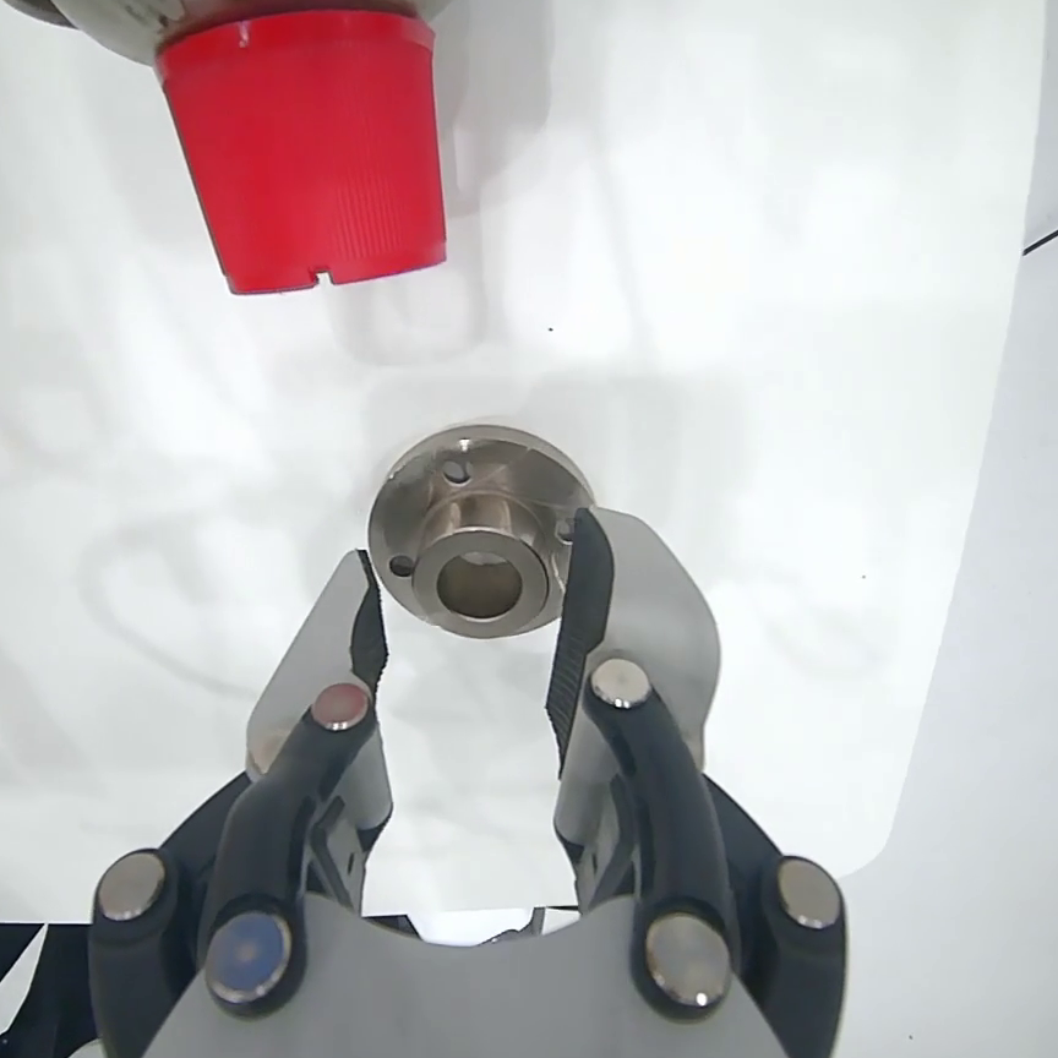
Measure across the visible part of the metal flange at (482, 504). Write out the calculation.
Physical size ≈ 4.6 cm
Edges: (444, 630), (506, 427)
Apparent size = sqrt((506 - 444)^2 + (630 - 427)^2) = 212 px
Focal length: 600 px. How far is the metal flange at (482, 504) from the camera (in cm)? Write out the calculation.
Depth = focal length * physical size / apparent size = 600 * 4.6 / 212 = 13.0 cm
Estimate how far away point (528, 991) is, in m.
0.055
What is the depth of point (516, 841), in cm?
21.8
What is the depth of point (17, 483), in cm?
14.9
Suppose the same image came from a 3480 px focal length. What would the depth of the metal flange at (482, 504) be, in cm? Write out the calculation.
Depth = focal length * physical size / apparent size = 3480 * 4.6 / 212 = 75.5 cm
